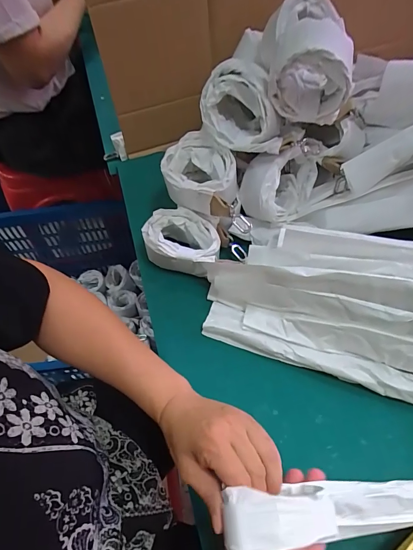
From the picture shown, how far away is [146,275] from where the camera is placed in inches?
19.86

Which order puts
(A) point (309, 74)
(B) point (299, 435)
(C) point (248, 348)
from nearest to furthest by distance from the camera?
(B) point (299, 435), (C) point (248, 348), (A) point (309, 74)

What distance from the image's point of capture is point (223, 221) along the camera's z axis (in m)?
0.498

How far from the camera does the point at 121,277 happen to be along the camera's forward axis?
1.252m

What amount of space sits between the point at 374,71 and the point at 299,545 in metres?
0.588

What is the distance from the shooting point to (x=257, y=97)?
449 millimetres

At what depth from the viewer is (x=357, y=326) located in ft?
1.305

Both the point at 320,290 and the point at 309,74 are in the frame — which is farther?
the point at 309,74

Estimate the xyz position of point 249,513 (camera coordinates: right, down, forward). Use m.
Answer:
(0.032, 0.176, 0.236)

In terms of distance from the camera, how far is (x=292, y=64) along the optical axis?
15.64 inches

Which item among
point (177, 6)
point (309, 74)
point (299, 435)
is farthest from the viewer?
point (177, 6)

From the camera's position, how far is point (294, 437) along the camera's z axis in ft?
1.231

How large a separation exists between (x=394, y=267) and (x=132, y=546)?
1.425ft

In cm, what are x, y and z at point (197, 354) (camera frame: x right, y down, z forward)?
(-1.2, 10.7, 44.2)

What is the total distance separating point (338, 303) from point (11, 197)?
1.031 m

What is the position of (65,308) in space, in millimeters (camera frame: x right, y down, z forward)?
(-147, 37, 350)

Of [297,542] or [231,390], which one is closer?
[297,542]

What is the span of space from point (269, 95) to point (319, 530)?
445mm

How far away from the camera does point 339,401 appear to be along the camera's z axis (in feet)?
1.295

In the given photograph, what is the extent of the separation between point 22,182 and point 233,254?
81.6 centimetres

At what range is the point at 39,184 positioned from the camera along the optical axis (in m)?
1.030

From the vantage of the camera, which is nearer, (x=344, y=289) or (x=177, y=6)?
(x=344, y=289)

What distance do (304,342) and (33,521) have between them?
1.073ft
